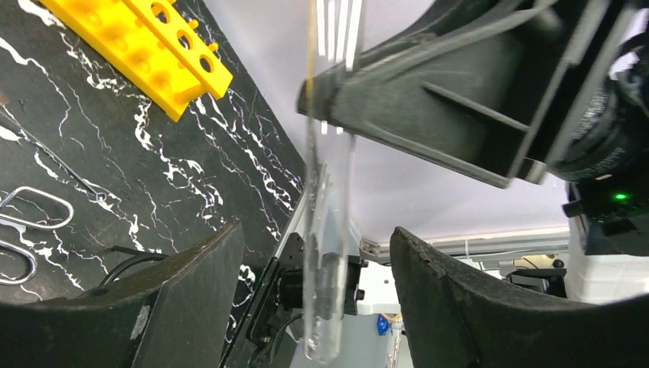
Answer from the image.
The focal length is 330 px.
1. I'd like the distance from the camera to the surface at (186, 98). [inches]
16.2 in.
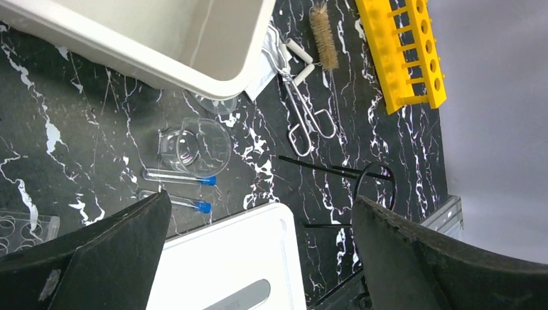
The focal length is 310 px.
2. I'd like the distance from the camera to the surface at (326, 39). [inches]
18.1 in.
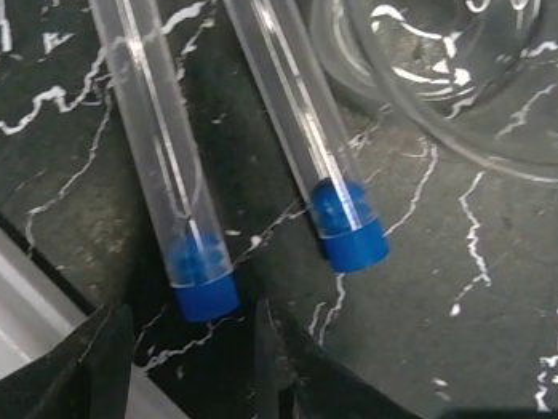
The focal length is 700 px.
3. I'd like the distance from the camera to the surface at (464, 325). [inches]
6.3 in.
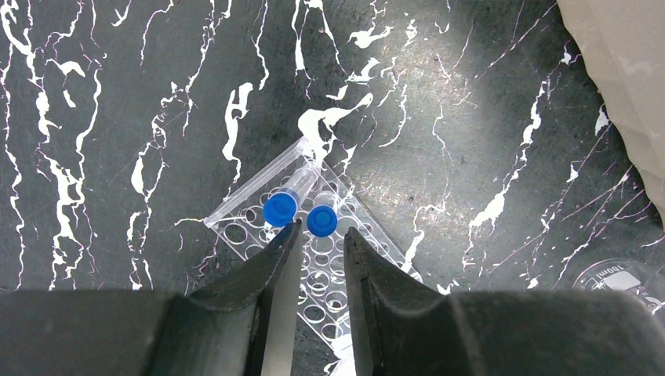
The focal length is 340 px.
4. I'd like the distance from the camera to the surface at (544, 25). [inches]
7.2 in.
